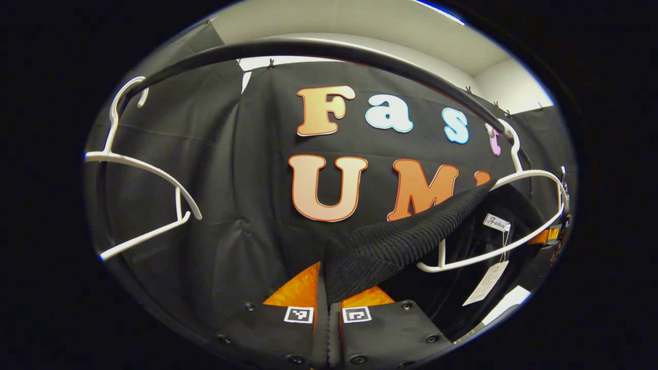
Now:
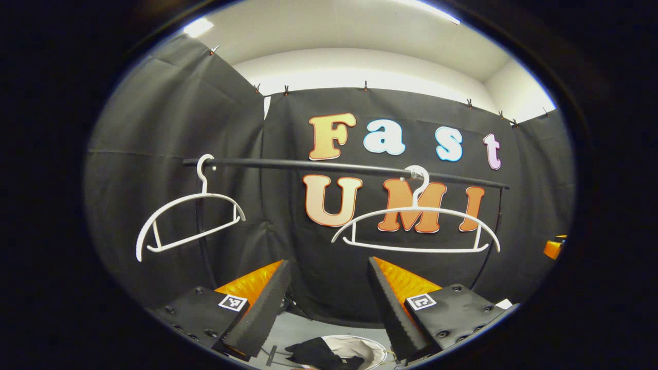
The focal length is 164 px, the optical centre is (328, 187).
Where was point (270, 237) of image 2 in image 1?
[248, 240]
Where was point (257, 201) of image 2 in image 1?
[228, 193]
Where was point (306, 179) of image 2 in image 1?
[293, 160]
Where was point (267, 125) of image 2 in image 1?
[244, 99]
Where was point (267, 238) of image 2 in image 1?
[244, 240]
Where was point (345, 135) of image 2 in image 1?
[343, 108]
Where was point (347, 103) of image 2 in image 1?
[343, 76]
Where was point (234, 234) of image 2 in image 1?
[200, 239]
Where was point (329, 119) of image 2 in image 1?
[323, 91]
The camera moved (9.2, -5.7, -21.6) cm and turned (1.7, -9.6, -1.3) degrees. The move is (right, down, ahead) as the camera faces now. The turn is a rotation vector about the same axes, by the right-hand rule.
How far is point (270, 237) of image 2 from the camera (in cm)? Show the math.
In image 1: (248, 240)
Lens distortion: too large to triangulate
Estimated depth ≈ 92.6 cm
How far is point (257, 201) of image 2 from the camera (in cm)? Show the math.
In image 1: (228, 193)
Lens distortion: too large to triangulate
Estimated depth ≈ 87.7 cm
